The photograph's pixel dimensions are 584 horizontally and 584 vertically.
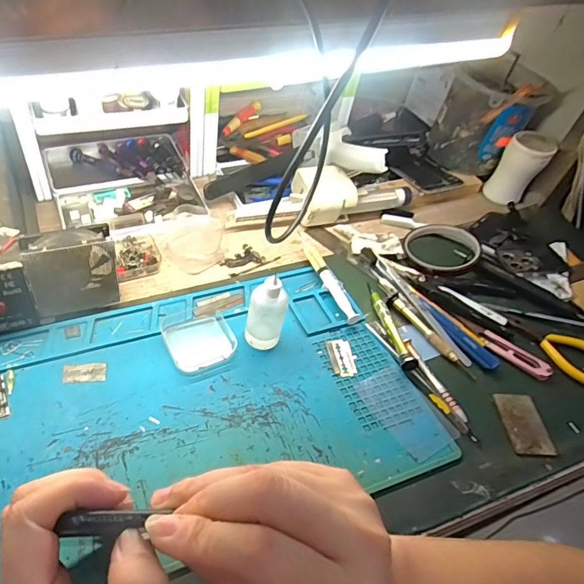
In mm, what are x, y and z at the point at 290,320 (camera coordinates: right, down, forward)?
(-6, 32, 472)

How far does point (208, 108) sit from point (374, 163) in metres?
0.211

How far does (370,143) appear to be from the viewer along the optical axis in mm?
632

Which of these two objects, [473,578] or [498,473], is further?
[498,473]

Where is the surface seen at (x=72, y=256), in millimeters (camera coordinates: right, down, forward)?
(-199, -31, 379)

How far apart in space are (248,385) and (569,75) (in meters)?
0.596

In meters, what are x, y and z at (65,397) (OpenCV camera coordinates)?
(-0.201, 0.094, 0.362)

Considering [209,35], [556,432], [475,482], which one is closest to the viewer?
[209,35]

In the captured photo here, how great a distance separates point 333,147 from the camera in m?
0.587

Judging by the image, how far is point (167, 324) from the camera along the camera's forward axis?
434 millimetres

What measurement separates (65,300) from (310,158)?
365mm

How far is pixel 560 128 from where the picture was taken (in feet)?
2.362

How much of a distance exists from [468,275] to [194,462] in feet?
1.249

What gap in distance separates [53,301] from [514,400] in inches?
17.62

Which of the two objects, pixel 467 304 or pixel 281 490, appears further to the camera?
pixel 467 304

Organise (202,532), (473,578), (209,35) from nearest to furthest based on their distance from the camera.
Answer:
1. (202,532)
2. (473,578)
3. (209,35)

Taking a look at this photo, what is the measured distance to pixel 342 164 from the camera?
0.586 meters

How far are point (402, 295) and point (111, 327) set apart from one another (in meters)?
0.310

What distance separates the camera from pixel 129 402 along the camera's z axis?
0.371 metres

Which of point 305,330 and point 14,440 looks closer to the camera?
point 14,440

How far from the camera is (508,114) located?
63.7 cm

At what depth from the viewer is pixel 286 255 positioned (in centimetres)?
54.9

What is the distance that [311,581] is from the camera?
6.11 inches
